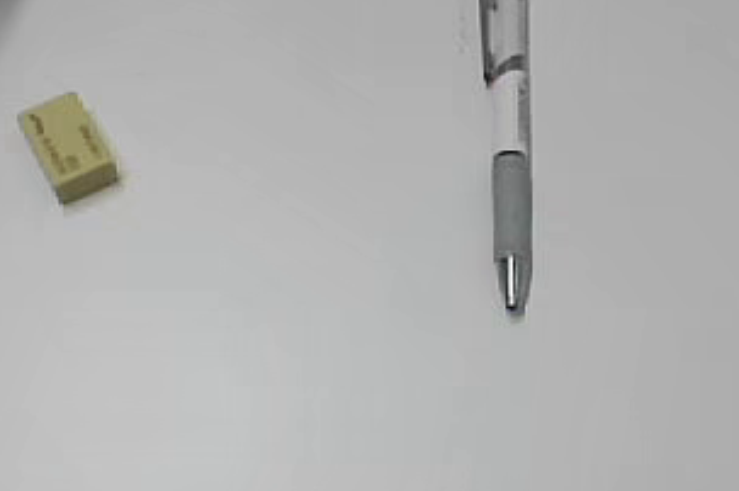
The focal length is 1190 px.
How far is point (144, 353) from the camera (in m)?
0.367
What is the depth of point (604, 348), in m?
0.364
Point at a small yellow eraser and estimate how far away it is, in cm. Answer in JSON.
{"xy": [64, 134], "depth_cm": 38.8}
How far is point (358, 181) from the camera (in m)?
0.392
